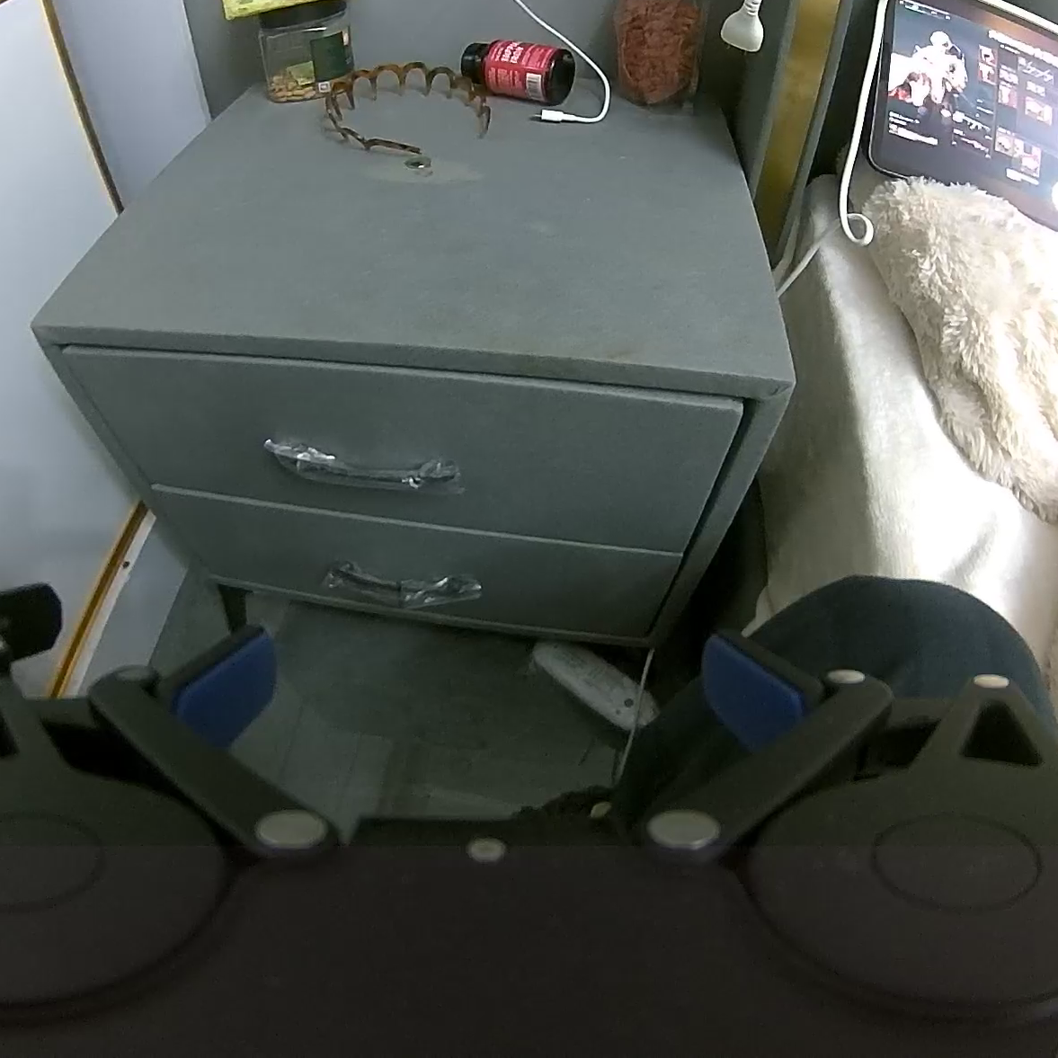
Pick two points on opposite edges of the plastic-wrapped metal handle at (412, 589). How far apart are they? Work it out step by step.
Actual size ≈ 13.6 cm
Endpoints: (325, 579), (478, 598)
Size in pixels = √((478 − 325)² + (598 − 579)²) = 154 px
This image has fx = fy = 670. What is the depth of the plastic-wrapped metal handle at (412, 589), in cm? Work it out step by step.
Depth = focal length × actual size / size in pixels = 670 × 13.6 / 154 = 59.2 cm
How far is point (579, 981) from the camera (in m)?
0.039
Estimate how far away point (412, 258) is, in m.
0.385
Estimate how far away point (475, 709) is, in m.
0.699
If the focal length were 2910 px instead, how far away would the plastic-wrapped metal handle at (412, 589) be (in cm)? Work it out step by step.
Depth = focal length × actual size / size in pixels = 2910 × 13.6 / 154 = 257.0 cm
